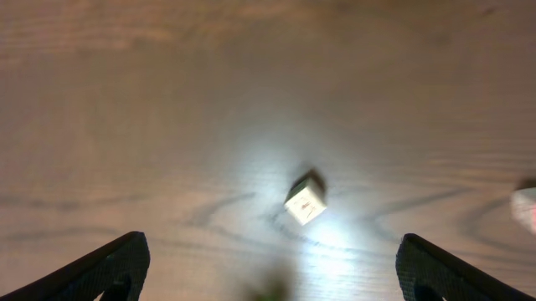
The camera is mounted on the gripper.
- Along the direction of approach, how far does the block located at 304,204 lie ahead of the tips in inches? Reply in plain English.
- Approximately 6 in.
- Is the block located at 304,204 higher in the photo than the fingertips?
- Yes.
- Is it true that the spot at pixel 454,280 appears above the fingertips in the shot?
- No.
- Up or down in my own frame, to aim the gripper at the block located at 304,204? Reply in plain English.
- It's down in the gripper's frame.
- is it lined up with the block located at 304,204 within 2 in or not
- no
